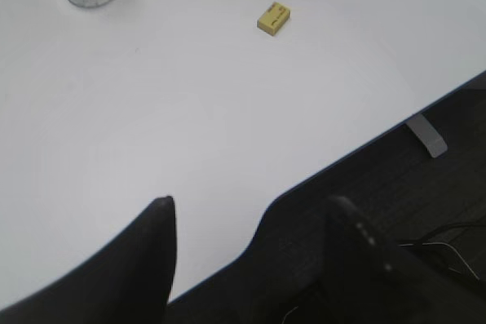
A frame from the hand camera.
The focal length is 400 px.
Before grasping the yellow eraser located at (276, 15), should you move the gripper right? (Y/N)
Y
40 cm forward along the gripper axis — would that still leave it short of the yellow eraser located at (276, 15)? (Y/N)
N
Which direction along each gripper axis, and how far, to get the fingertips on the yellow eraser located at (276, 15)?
3.3 cm right, then 2.8 cm up, then 31.4 cm forward
